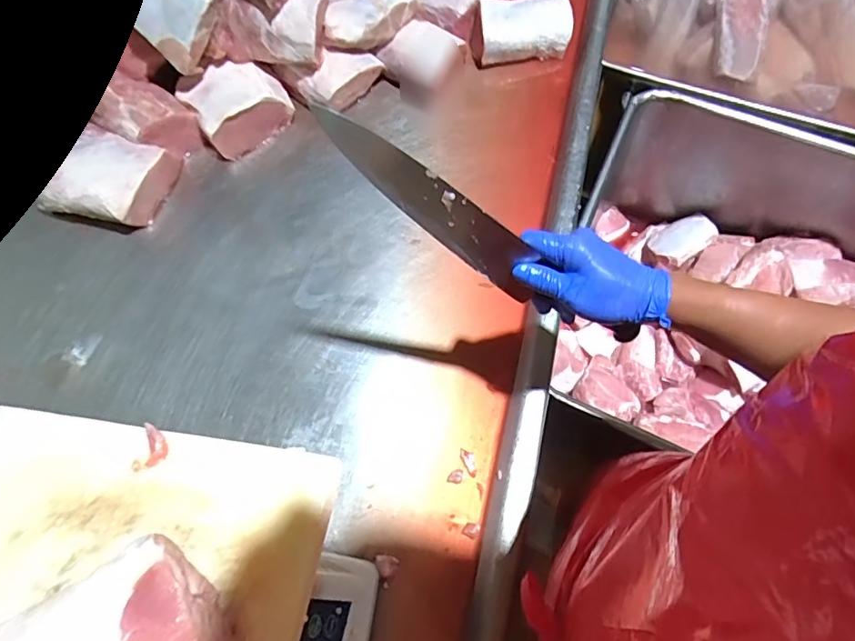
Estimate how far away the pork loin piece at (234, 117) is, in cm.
81.4
